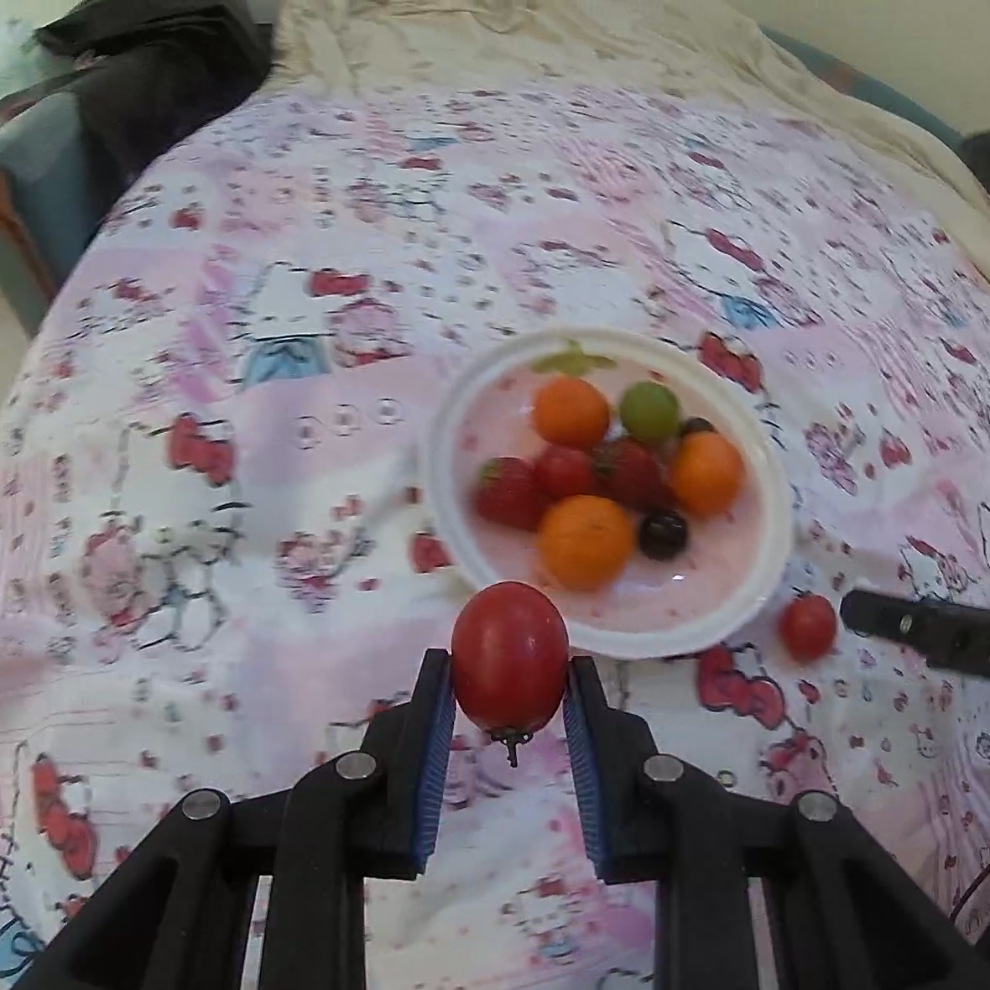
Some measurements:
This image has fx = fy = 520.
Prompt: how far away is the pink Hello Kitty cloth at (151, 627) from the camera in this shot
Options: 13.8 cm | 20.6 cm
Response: 20.6 cm

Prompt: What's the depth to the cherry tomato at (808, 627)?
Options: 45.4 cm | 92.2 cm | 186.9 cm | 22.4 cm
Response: 22.4 cm

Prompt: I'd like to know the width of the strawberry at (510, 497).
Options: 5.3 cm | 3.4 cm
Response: 3.4 cm

